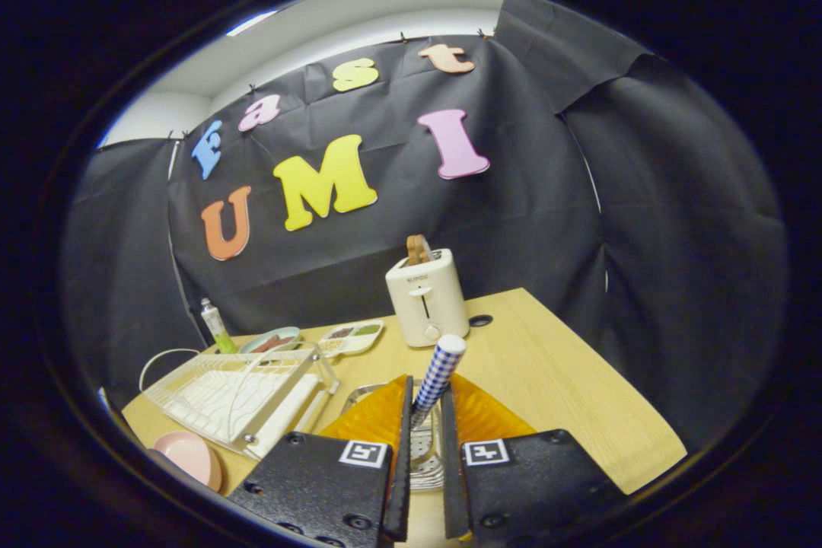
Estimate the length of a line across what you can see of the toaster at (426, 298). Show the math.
True span: about 12.3 cm
Opposite edges: (393, 308), (460, 290)
Span in pixels = sqrt((460 - 393)^2 + (308 - 290)^2) = 69 px
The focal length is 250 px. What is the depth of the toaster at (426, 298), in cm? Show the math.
Distance from the camera = focal length * true span / span in pixels = 250 * 12.3 / 69 = 44.6 cm
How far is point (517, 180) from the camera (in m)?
0.688
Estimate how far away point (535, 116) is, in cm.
59.0
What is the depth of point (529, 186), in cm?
68.7
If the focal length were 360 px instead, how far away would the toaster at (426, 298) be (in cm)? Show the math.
Distance from the camera = focal length * true span / span in pixels = 360 * 12.3 / 69 = 64.2 cm
